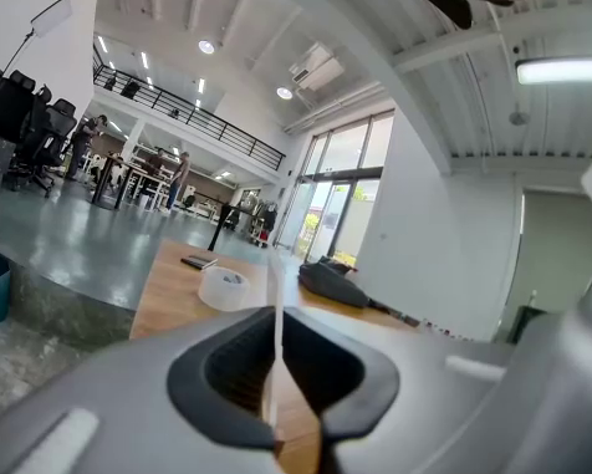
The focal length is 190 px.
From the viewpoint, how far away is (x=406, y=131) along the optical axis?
129.59 inches

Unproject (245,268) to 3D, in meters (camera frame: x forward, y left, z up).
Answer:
(0.768, 0.208, -0.134)

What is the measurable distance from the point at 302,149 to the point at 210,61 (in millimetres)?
4006

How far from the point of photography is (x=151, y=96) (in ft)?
11.32

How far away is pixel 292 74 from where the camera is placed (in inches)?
163.69

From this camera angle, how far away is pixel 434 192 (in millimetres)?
2713

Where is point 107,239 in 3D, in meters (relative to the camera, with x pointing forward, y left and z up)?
(1.278, 1.767, -0.078)

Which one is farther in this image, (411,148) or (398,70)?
(411,148)

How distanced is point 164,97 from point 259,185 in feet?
13.79

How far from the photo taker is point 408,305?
105.09 inches

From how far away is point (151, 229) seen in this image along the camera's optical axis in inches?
89.33

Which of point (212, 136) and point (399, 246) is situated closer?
point (399, 246)

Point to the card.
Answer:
[275, 295]

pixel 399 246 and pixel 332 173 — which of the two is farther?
pixel 332 173

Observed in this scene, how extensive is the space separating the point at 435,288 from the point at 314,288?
257.1 cm

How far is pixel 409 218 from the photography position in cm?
299.1

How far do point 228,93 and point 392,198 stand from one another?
5.59 metres

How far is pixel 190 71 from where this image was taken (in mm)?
3627
